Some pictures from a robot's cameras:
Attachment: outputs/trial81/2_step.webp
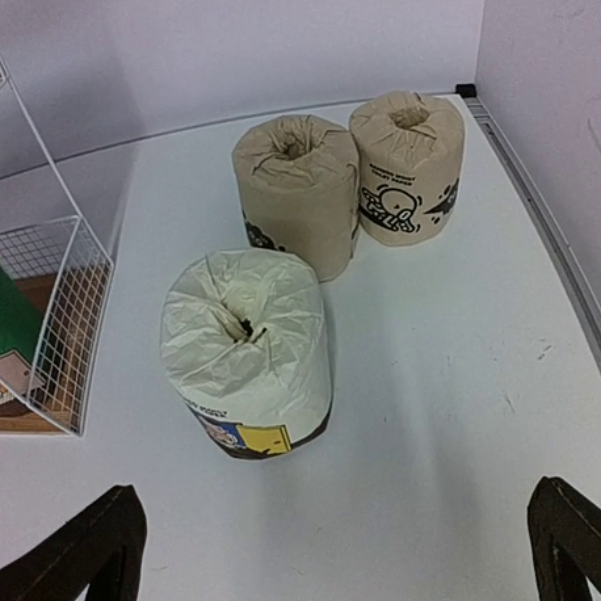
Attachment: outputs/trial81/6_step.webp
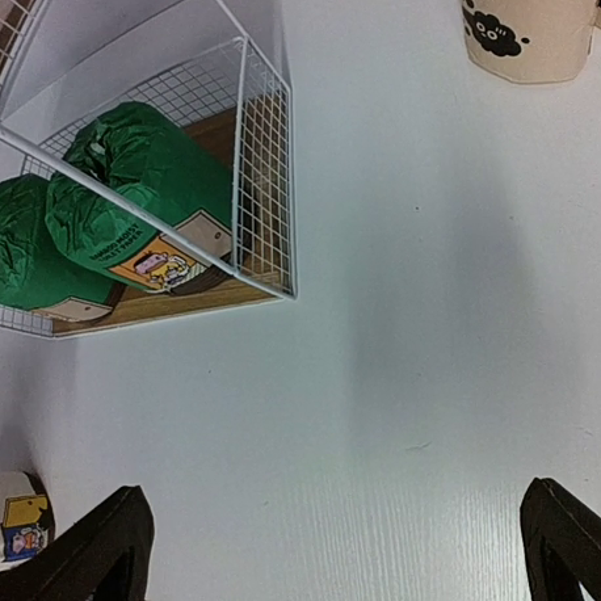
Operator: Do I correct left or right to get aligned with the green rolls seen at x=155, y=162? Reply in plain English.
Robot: The lateral correction needed for the green rolls seen at x=155, y=162 is to the left.
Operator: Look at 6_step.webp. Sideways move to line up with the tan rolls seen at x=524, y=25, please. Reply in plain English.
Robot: The TCP must translate sideways to align with the tan rolls seen at x=524, y=25, by 126 mm to the right.
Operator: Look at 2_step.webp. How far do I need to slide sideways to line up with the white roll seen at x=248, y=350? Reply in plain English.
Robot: Centering the tool tip on the white roll seen at x=248, y=350 calls for a sideways translation of 48 mm to the left.
